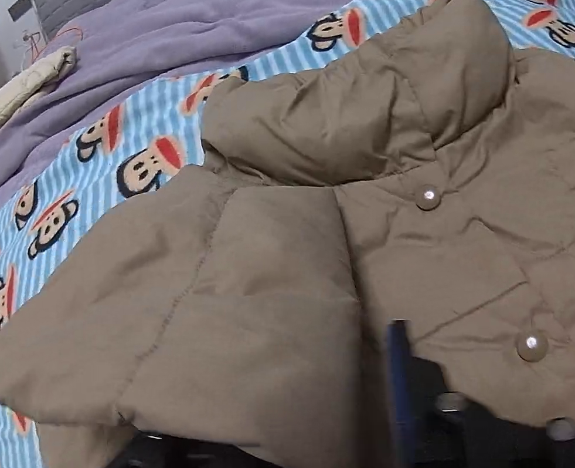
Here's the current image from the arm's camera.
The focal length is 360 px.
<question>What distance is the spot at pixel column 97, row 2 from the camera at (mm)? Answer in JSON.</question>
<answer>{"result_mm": 1100}</answer>
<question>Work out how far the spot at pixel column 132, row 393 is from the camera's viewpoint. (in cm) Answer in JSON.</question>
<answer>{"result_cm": 7.7}</answer>
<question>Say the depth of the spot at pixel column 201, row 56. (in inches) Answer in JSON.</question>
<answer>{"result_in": 16.9}</answer>
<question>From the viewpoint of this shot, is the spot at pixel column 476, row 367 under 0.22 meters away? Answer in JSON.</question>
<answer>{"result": true}</answer>
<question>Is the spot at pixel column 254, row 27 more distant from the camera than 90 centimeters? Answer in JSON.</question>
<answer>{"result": false}</answer>
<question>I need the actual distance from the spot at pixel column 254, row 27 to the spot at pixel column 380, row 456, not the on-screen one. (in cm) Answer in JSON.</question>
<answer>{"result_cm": 46.1}</answer>
